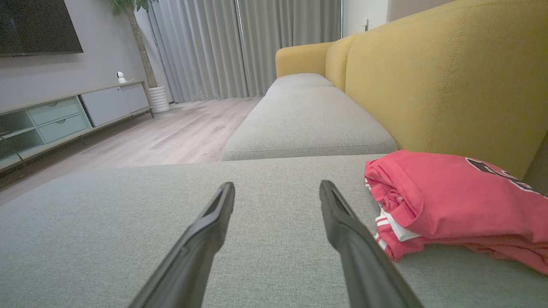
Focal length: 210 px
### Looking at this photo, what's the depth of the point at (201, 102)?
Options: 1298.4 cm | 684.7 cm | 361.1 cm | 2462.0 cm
361.1 cm

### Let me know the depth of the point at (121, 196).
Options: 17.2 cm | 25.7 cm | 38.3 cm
38.3 cm

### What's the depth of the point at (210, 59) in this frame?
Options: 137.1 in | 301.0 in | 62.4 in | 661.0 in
137.1 in

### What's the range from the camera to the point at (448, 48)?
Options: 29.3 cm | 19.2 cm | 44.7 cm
44.7 cm

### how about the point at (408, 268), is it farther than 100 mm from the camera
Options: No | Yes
Yes

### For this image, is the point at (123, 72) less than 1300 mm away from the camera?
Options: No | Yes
No

